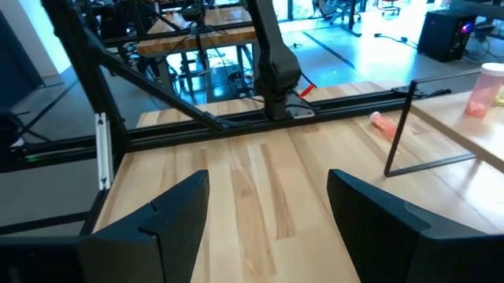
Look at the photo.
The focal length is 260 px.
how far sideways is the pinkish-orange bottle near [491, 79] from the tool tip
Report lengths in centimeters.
right by 27.6
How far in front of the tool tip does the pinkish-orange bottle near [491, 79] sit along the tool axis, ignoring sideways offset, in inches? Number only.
8.3
